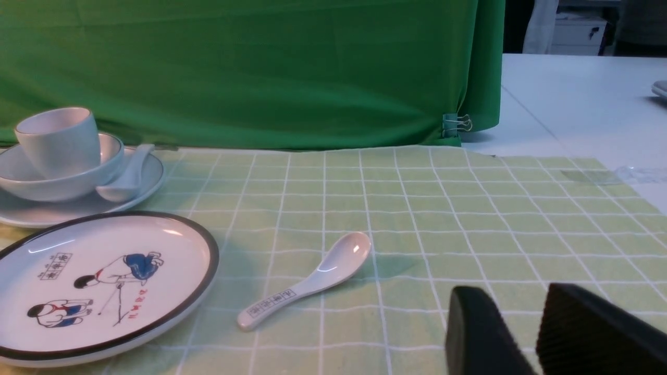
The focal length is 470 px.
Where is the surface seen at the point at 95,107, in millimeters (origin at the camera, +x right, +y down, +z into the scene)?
(-335, -121, 642)

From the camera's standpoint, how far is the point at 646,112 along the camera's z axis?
2.594 ft

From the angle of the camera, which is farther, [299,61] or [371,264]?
[299,61]

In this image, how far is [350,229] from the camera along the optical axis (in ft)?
1.598

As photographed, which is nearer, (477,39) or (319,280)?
(319,280)

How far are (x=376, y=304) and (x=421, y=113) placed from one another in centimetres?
35.5

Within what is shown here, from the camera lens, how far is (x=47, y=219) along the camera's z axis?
0.458m

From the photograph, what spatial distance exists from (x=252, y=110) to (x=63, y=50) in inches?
9.69

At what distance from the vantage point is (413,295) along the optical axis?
0.398 m

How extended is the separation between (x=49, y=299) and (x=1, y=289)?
0.040 m

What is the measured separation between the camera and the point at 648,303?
389 millimetres

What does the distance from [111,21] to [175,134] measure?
15.8 centimetres

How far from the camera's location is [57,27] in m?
0.592

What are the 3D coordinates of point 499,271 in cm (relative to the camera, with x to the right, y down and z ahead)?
(14.1, 6.8, 42.7)

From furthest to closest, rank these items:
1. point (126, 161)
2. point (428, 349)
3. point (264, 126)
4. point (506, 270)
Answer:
point (264, 126) > point (126, 161) > point (506, 270) > point (428, 349)

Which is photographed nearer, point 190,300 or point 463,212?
point 190,300

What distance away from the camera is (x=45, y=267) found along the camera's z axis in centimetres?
40.8

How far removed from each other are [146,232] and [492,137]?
500 mm

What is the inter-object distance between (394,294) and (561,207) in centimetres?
24.9

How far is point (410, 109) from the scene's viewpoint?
66.1 cm

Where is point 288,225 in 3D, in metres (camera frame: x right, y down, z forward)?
(-0.057, 0.031, 0.491)

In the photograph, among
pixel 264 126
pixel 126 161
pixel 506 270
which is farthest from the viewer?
pixel 264 126

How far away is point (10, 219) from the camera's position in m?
0.440
